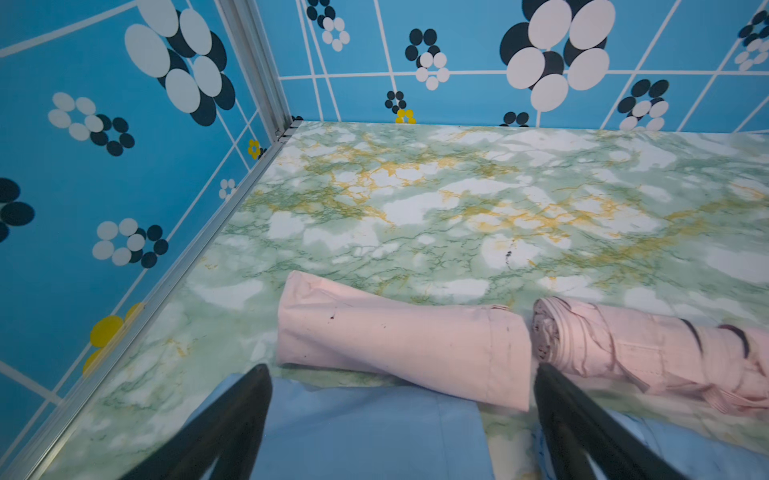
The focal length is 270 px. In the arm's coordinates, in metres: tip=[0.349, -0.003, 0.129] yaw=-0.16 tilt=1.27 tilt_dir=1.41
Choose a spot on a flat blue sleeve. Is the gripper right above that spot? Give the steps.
Flat blue sleeve: pixel (353, 433)
Spot straight below the gripper: (401, 435)
Error right in the image ~ -0.027 m
Error up in the image ~ 0.001 m
Image right, in the arm's axes = (cos(yaw), sin(yaw)) = (cos(-0.16), sin(-0.16)) = (0.987, -0.159)
Image up, in the arm's axes = (-sin(yaw), cos(yaw)) = (0.159, 0.987)
Move = error right * image right + error up * image up = -0.027 * (0.987, -0.159) + 0.001 * (0.159, 0.987) = (-0.026, 0.005) m
Target = tip + move = (0.349, -0.003) + (-0.026, 0.005) = (0.323, 0.002) m
Length of the move = sqrt((-0.026)**2 + 0.005**2) = 0.026 m
Lined up (within 0.02 m)? 0.026 >= 0.02, so no
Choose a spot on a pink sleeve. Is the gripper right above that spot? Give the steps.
Pink sleeve: pixel (395, 340)
Spot straight below the gripper: (401, 435)
Error right in the image ~ -0.002 m
Error up in the image ~ 0.046 m
Image right, in the arm's axes = (cos(yaw), sin(yaw)) = (cos(-0.16), sin(-0.16)) = (0.987, -0.159)
Image up, in the arm's axes = (-sin(yaw), cos(yaw)) = (0.159, 0.987)
Move = error right * image right + error up * image up = -0.002 * (0.987, -0.159) + 0.046 * (0.159, 0.987) = (0.005, 0.046) m
Target = tip + move = (0.349, -0.003) + (0.005, 0.046) = (0.354, 0.043) m
Length of the move = sqrt(0.005**2 + 0.046**2) = 0.046 m
Lined up (within 0.02 m)? 0.046 >= 0.02, so no
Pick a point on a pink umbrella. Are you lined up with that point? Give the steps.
Pink umbrella: pixel (650, 353)
Spot straight below the gripper: (401, 435)
Error right in the image ~ 0.161 m
Error up in the image ~ 0.036 m
Image right, in the arm's axes = (cos(yaw), sin(yaw)) = (cos(-0.16), sin(-0.16)) = (0.987, -0.159)
Image up, in the arm's axes = (-sin(yaw), cos(yaw)) = (0.159, 0.987)
Move = error right * image right + error up * image up = 0.161 * (0.987, -0.159) + 0.036 * (0.159, 0.987) = (0.165, 0.010) m
Target = tip + move = (0.349, -0.003) + (0.165, 0.010) = (0.514, 0.007) m
Length of the move = sqrt(0.165**2 + 0.010**2) = 0.165 m
Lined up (within 0.02 m)? 0.165 >= 0.02, so no
